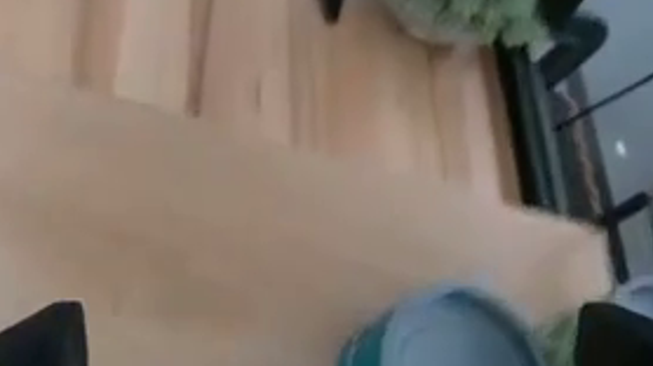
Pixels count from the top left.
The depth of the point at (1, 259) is 22.8 cm.
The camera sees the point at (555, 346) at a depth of 27.1 cm.
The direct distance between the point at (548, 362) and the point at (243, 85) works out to 28.8 cm.
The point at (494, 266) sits 31.9 cm from the camera.
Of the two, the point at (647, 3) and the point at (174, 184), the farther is the point at (647, 3).
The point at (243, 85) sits 49.3 cm from the camera.
